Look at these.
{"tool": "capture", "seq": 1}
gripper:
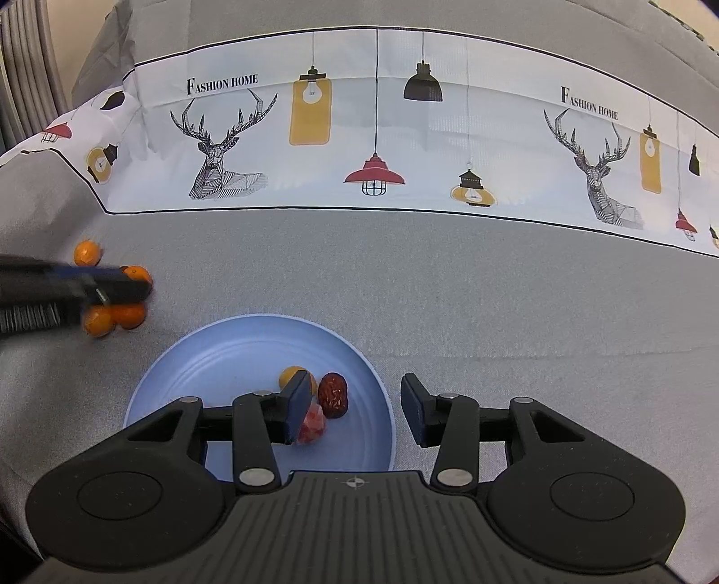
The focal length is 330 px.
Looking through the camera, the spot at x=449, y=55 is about 0.394 meters away.
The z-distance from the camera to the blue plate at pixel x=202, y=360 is 0.258 meters.
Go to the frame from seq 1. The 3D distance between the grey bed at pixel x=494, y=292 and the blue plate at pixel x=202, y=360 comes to 0.278 meters.
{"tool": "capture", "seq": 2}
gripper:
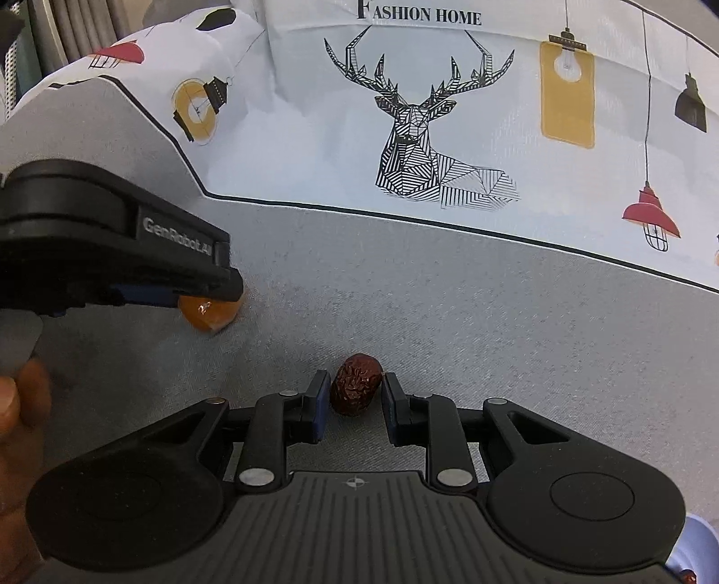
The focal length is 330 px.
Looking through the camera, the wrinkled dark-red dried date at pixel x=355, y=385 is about 0.138 meters away.
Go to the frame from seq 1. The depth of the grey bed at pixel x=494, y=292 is 0.317 meters.
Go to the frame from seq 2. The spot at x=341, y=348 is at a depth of 0.188 meters.
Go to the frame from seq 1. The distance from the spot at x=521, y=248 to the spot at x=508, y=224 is 0.046 meters.
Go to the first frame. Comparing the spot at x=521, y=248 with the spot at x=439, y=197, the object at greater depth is the spot at x=439, y=197.
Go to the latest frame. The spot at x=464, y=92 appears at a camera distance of 0.267 meters.
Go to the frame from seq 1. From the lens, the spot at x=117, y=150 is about 0.422 meters away.
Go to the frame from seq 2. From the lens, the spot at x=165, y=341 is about 0.196 meters away.
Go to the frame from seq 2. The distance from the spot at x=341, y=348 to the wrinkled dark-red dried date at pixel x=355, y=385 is 0.052 meters.
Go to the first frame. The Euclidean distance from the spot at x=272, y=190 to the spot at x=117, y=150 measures 0.306 meters.
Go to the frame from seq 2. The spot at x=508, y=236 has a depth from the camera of 0.232 meters.
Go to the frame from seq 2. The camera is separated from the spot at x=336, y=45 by 0.277 meters.
